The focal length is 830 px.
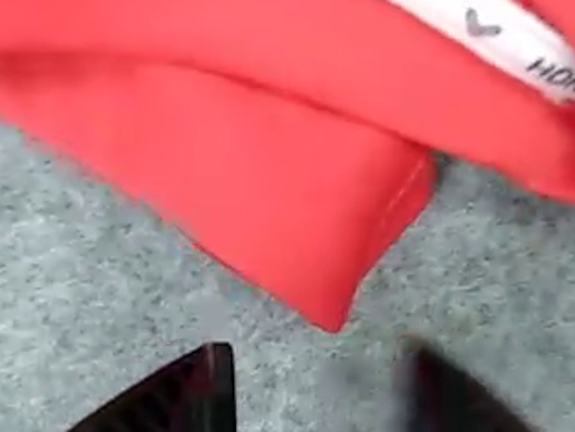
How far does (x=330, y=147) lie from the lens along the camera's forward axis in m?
0.125

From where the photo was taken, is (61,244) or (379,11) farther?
(61,244)

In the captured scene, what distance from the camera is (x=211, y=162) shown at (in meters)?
0.128

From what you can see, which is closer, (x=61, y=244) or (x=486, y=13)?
(x=486, y=13)

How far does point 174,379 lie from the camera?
12.3 cm

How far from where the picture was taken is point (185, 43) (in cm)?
11.6

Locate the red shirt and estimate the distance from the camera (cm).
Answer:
[306, 196], 12.8 cm

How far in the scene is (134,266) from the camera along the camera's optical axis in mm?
153

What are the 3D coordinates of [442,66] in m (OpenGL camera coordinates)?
(0.022, 0.021, -0.120)

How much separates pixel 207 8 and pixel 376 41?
0.93 inches

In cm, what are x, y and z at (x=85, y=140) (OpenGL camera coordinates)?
(-3.3, 1.2, -13.3)

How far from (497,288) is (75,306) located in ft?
0.260

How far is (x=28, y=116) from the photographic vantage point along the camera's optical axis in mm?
133

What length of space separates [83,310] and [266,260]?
0.045 m

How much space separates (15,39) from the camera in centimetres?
11.5

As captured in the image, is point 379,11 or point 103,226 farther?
point 103,226

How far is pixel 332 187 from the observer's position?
0.418 feet

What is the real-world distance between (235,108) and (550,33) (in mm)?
45
